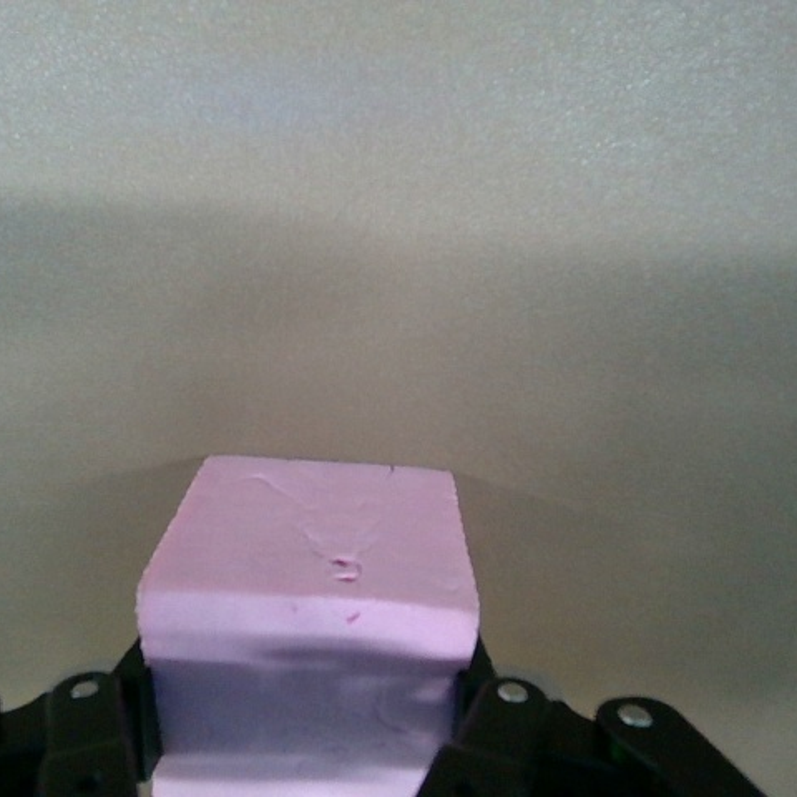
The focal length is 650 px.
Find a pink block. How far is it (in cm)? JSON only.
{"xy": [309, 596], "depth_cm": 11.7}
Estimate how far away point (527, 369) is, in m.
0.155
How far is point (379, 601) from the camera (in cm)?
11.7
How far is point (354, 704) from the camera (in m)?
0.125
